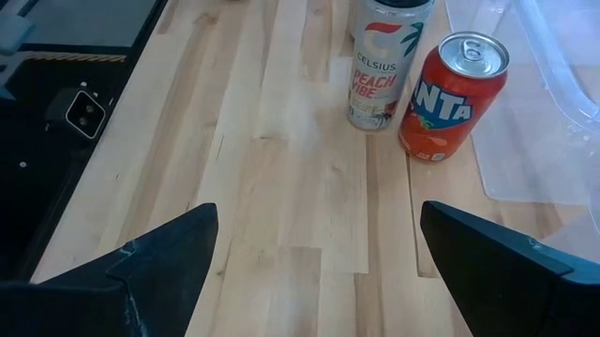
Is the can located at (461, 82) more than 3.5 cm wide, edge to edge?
Yes.
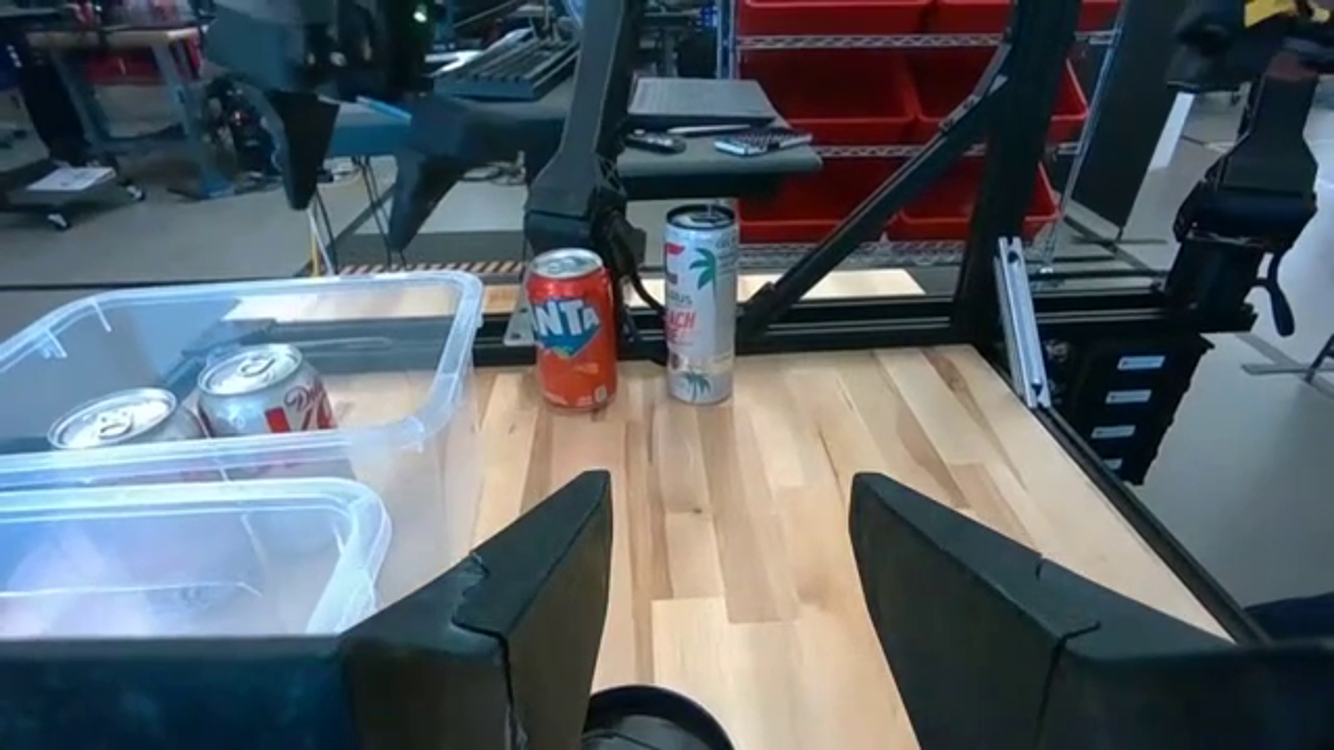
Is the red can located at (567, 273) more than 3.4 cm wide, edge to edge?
Yes.
